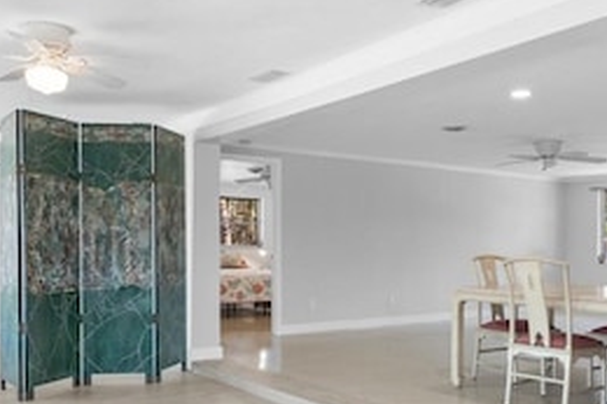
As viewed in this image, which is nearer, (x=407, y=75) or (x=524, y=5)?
(x=524, y=5)

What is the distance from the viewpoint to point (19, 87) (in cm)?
561

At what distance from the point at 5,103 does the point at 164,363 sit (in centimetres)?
250

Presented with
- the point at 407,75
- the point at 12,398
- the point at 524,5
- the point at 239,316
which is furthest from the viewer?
the point at 239,316

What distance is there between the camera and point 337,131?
754 centimetres

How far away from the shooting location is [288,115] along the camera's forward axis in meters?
5.30

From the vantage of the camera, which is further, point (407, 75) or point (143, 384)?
point (143, 384)

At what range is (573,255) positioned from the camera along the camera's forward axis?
37.8ft

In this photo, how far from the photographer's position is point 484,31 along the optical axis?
3.50 meters

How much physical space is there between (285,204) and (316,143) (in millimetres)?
860

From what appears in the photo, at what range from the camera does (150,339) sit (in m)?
6.02

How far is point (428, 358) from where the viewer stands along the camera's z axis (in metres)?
6.68

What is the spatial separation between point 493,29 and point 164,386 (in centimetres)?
394

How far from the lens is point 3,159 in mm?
5870

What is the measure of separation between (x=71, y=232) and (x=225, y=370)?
169 centimetres

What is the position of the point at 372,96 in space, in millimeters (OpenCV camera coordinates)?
(445, -648, 4502)

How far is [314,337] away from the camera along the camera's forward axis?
8.32 metres

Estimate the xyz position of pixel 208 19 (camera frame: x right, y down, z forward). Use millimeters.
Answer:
(-485, -959, 3936)

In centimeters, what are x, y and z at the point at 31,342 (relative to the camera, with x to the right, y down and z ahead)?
(-201, 106, 554)

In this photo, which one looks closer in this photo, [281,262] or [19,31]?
[19,31]

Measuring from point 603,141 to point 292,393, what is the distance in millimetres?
4707

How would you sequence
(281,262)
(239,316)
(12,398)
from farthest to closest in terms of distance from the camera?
(239,316) > (281,262) > (12,398)

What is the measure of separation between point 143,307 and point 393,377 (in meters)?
2.13
